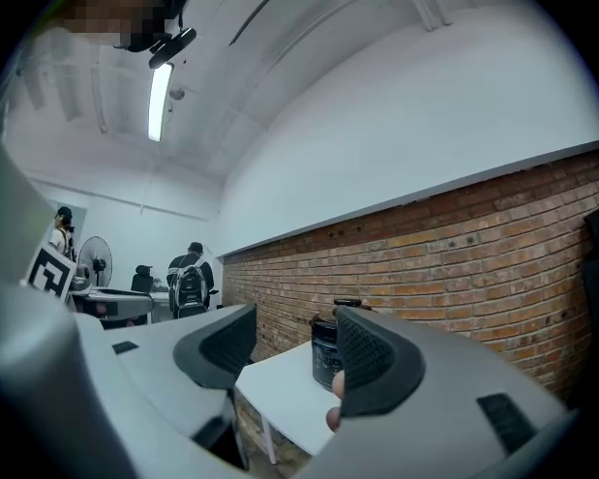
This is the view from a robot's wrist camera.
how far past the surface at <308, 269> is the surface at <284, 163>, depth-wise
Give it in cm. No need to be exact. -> approx. 18 cm
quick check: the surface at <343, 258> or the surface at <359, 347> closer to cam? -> the surface at <359, 347>
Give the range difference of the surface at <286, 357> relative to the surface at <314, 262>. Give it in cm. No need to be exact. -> approx. -47 cm
